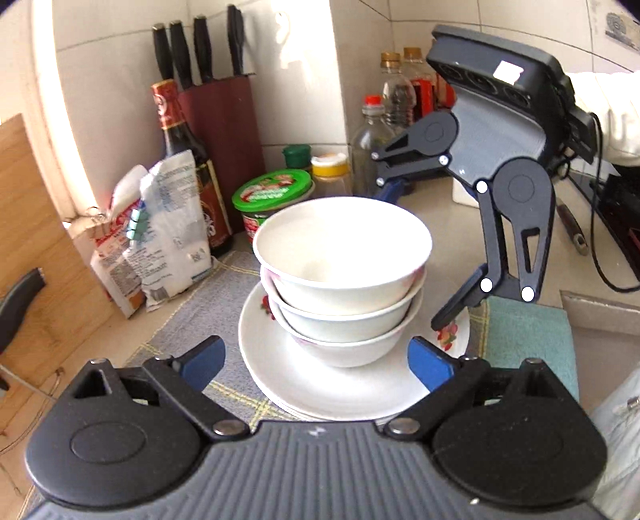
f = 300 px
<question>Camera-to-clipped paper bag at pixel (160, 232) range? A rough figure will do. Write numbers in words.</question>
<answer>thirty-one centimetres</answer>
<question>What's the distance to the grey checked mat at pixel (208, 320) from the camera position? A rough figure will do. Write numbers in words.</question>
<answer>thirty centimetres</answer>
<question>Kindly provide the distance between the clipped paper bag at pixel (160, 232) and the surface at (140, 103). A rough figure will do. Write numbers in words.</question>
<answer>twenty-one centimetres</answer>
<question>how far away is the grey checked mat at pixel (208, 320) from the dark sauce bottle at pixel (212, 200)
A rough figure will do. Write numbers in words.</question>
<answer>fifteen centimetres</answer>
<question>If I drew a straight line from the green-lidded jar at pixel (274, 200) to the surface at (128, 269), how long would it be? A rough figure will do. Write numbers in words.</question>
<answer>twenty centimetres</answer>
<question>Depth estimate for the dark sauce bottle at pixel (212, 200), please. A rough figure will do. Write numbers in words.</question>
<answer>thirty-six centimetres</answer>
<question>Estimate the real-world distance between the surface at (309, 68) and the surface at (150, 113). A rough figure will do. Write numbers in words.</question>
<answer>twenty-four centimetres</answer>
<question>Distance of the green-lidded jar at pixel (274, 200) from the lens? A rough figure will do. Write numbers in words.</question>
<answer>thirty-three centimetres</answer>
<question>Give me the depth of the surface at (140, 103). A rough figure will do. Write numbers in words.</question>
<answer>thirty-three centimetres</answer>
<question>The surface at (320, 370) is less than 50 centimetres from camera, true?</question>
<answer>yep</answer>
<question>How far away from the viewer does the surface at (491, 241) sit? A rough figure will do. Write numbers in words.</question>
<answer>sixteen centimetres</answer>
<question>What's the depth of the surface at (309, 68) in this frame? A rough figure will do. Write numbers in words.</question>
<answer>thirty-four centimetres</answer>
